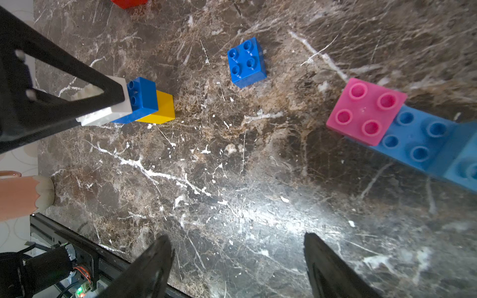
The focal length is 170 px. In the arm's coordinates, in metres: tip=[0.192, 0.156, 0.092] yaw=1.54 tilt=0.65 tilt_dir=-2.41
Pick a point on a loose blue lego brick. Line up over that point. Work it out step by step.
Loose blue lego brick: at (246, 61)
Going straight down, the gripper lands at: (277, 201)
Error right in the picture ≈ -0.024 m
Error up in the picture ≈ 0.126 m
Picture right, in the arm's axes = (cos(yaw), sin(yaw)) = (cos(1.54), sin(1.54)) = (0.031, 1.000)
Picture up, in the arm's axes = (-sin(yaw), cos(yaw)) = (-1.000, 0.031)
Move = error right × picture right + error up × picture up = -0.024 × (0.031, 1.000) + 0.126 × (-1.000, 0.031) = (-0.127, -0.020) m
Goal = tip + move = (0.192, 0.156) + (-0.127, -0.020) = (0.065, 0.136) m
Distance to move = √((-0.127)² + (-0.020)²) = 0.129 m
Lined up before moving (within 0.02 m)? 0.129 ≥ 0.02, so no
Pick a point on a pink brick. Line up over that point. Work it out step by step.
Pink brick: at (366, 110)
Going straight down, the gripper lands at: (277, 201)
Error right in the picture ≈ 0.066 m
Error up in the picture ≈ 0.074 m
Picture right, in the arm's axes = (cos(yaw), sin(yaw)) = (cos(1.54), sin(1.54)) = (0.031, 1.000)
Picture up, in the arm's axes = (-sin(yaw), cos(yaw)) = (-1.000, 0.031)
Move = error right × picture right + error up × picture up = 0.066 × (0.031, 1.000) + 0.074 × (-1.000, 0.031) = (-0.072, 0.068) m
Goal = tip + move = (0.192, 0.156) + (-0.072, 0.068) = (0.120, 0.224) m
Distance to move = √((-0.072)² + 0.068²) = 0.099 m
Lined up before moving (within 0.02 m)? 0.099 ≥ 0.02, so no
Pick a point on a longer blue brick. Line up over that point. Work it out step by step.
Longer blue brick: at (423, 139)
Going straight down, the gripper lands at: (277, 201)
Error right in the picture ≈ 0.098 m
Error up in the picture ≈ 0.057 m
Picture right, in the arm's axes = (cos(yaw), sin(yaw)) = (cos(1.54), sin(1.54)) = (0.031, 1.000)
Picture up, in the arm's axes = (-sin(yaw), cos(yaw)) = (-1.000, 0.031)
Move = error right × picture right + error up × picture up = 0.098 × (0.031, 1.000) + 0.057 × (-1.000, 0.031) = (-0.054, 0.100) m
Goal = tip + move = (0.192, 0.156) + (-0.054, 0.100) = (0.138, 0.256) m
Distance to move = √((-0.054)² + 0.100²) = 0.114 m
Lined up before moving (within 0.02 m)? 0.114 ≥ 0.02, so no
